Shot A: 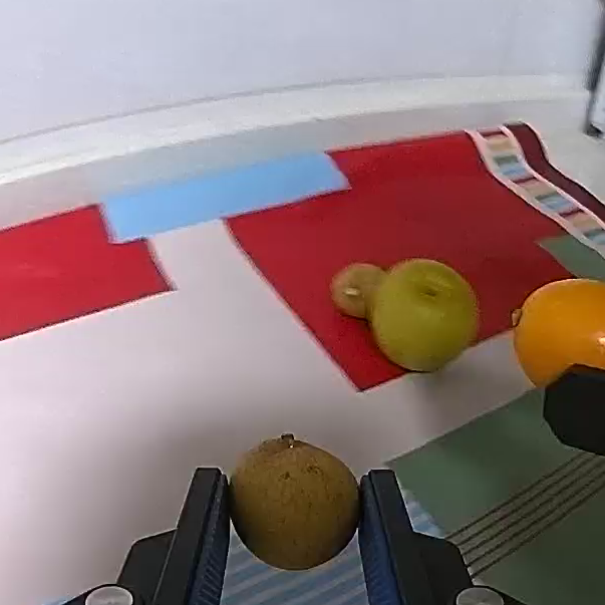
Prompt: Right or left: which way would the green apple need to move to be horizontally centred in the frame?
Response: left

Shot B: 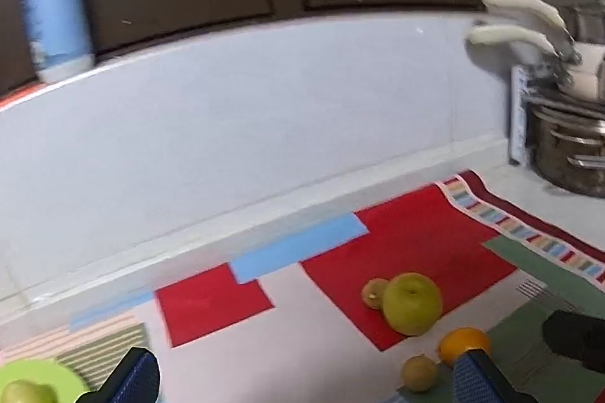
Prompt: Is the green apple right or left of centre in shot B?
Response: right

